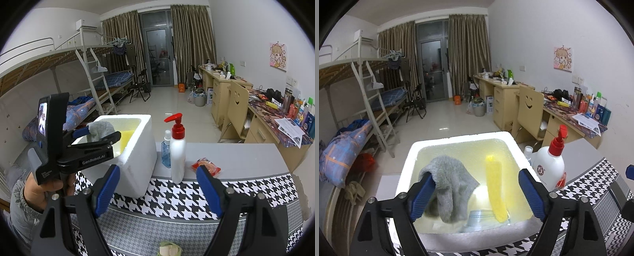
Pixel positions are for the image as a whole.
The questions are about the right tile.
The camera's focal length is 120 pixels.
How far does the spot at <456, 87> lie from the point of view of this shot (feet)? It's 10.7ft away.
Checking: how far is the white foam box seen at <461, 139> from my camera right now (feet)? It's about 0.7ft away.
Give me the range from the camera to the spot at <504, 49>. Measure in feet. The spot at <504, 49> sits about 7.1ft away.
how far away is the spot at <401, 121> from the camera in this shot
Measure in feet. The depth is 7.9ft.
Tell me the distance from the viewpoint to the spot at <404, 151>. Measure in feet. 5.2ft or so.
